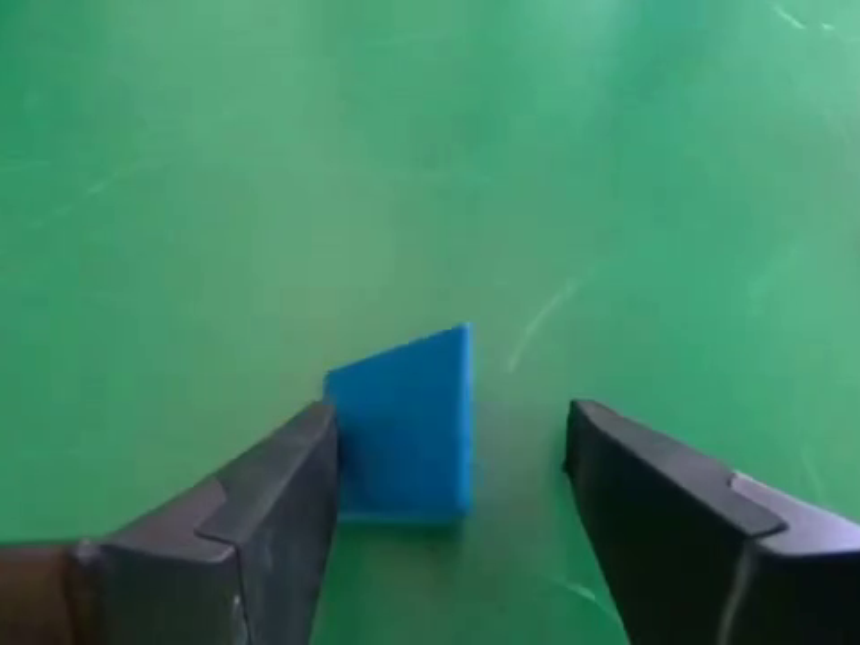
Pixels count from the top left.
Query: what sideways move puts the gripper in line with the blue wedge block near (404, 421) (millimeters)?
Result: 11 millimeters to the left
